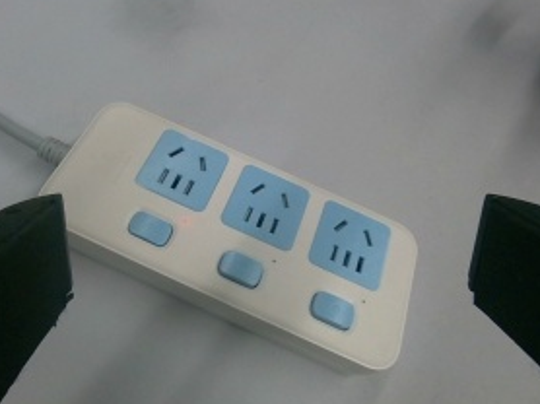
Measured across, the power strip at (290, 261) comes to 7.2 cm.
